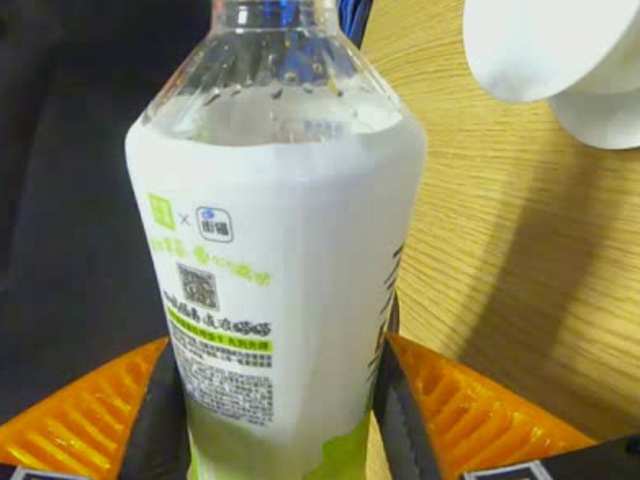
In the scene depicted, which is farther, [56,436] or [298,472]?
[298,472]

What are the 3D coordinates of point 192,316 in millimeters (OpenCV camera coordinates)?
(-26, 19, 109)

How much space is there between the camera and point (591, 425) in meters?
0.139

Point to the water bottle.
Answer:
(270,223)

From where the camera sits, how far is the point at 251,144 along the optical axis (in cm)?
8.4

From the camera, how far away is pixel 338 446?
13.3cm

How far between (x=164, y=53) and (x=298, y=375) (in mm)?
517

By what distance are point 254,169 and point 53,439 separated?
3.15 inches

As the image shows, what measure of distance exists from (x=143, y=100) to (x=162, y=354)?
0.473 meters

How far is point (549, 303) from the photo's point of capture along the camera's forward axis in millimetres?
173

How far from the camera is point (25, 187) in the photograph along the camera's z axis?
1.735ft

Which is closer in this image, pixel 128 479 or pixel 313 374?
pixel 128 479

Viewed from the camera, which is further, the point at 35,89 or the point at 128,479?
the point at 35,89

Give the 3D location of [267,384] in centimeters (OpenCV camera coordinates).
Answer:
(-1.1, 3.7, 11.3)

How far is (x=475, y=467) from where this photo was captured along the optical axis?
0.313ft

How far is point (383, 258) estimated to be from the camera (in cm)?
10.5

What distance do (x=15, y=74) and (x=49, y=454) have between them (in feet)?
1.764

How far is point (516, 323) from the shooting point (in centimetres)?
18.6
